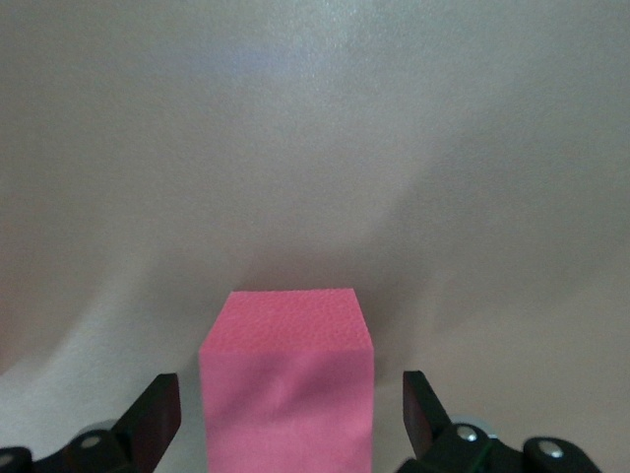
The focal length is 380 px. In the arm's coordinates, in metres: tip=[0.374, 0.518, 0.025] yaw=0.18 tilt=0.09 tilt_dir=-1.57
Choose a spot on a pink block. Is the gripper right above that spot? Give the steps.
Pink block: pixel (287, 355)
Where the gripper would land: (292, 376)
Error right in the image ≈ 0.002 m
Error up in the image ≈ 0.028 m
Image right, in the arm's axes = (cos(yaw), sin(yaw)) = (cos(0.18), sin(0.18)) = (0.984, 0.179)
Image up, in the arm's axes = (-sin(yaw), cos(yaw)) = (-0.179, 0.984)
Move = error right × image right + error up × image up = 0.002 × (0.984, 0.179) + 0.028 × (-0.179, 0.984) = (-0.003, 0.028) m
Goal = tip + move = (0.374, 0.518) + (-0.003, 0.028) = (0.371, 0.546) m
Length of the move = √((-0.003)² + 0.028²) = 0.028 m
Lined up (within 0.02 m)? 0.028 ≥ 0.02, so no
